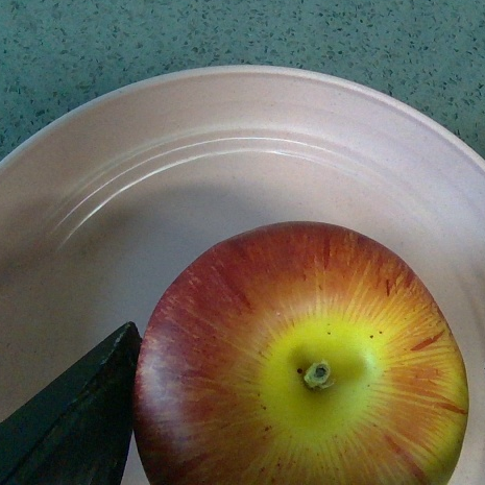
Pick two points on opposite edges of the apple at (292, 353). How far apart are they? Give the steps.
Physical size ≈ 6.4 cm
Edge pixels: (140, 353), (460, 353)
Apparent size = 460 - 140 = 320 px
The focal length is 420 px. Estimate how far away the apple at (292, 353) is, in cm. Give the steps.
Distance from the camera = focal length * physical size / apparent size = 420 * 6.4 / 320 = 8.4 cm
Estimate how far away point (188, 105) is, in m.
0.143
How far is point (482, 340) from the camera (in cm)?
14.1
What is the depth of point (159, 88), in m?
0.138
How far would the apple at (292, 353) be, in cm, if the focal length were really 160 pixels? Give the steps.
Distance from the camera = focal length * physical size / apparent size = 160 * 6.4 / 320 = 3.2 cm
